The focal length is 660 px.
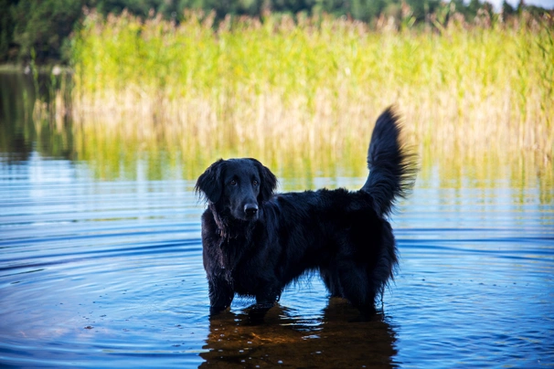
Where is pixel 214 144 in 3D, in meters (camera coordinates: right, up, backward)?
(-1.38, 0.88, -14.45)

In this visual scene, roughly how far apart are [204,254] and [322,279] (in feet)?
4.01

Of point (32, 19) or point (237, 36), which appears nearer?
point (237, 36)

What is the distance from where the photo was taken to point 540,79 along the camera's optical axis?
11898 mm

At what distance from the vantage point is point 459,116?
14.0m

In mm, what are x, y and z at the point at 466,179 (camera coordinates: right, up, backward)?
(3006, 80, -10383)

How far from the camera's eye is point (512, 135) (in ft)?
43.7

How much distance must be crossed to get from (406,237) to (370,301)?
2406 mm

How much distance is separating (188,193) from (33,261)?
3.52 meters

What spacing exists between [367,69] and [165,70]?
280 inches

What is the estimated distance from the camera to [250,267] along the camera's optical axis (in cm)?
468

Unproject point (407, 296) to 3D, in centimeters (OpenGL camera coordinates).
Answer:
(108, -92, -541)

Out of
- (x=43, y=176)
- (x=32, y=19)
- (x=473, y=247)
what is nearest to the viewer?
(x=473, y=247)

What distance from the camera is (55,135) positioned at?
17.0 meters

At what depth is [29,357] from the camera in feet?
13.4

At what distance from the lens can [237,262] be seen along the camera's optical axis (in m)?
4.67

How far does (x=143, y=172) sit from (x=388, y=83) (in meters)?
6.26

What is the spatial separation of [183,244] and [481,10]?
29.3 feet

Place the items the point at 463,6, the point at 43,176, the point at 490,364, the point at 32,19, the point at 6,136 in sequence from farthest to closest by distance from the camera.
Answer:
the point at 32,19, the point at 463,6, the point at 6,136, the point at 43,176, the point at 490,364

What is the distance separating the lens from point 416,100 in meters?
14.5

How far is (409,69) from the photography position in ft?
47.9

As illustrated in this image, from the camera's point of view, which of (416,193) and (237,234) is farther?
(416,193)

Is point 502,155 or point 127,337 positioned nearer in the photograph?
point 127,337
